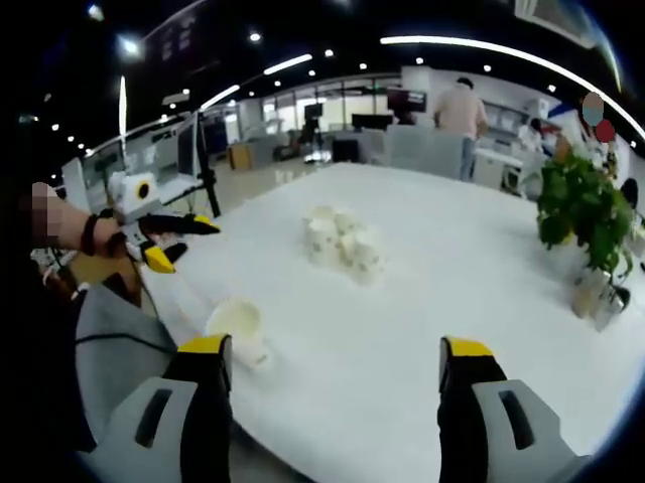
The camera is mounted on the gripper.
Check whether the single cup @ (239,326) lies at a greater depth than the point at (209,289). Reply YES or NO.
NO.
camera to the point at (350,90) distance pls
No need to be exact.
462 centimeters.
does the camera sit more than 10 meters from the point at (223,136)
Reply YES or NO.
NO.
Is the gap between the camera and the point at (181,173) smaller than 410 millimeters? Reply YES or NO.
NO.
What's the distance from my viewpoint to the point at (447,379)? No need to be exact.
8 centimeters.
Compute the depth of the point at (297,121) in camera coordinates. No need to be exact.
542 centimeters.
